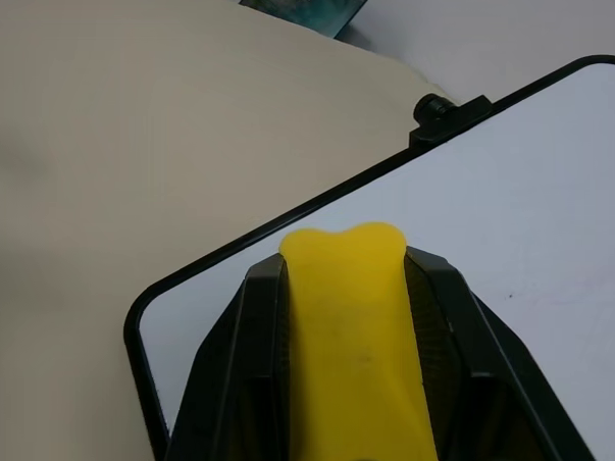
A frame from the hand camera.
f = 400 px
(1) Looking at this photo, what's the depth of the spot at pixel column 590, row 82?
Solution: The spot at pixel column 590, row 82 sits about 14 centimeters away.
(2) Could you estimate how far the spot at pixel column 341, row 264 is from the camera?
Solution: Depth: 10 centimeters.
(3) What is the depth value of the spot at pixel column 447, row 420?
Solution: Roughly 7 centimeters from the viewpoint.
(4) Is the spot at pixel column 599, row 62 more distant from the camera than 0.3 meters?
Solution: nope
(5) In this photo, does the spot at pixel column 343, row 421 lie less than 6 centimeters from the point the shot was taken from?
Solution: nope
